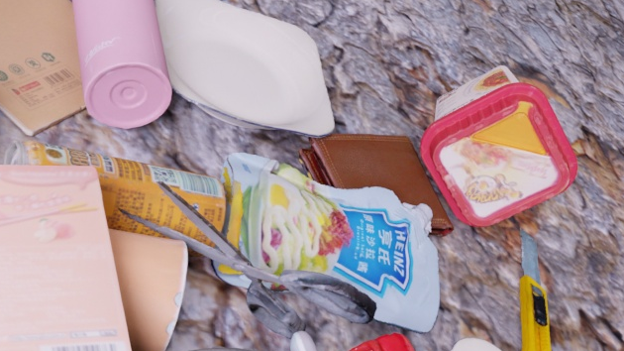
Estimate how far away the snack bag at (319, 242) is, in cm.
69.3
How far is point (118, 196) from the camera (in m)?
0.58
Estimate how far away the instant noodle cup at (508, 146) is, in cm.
83.6
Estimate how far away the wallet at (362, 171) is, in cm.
78.6
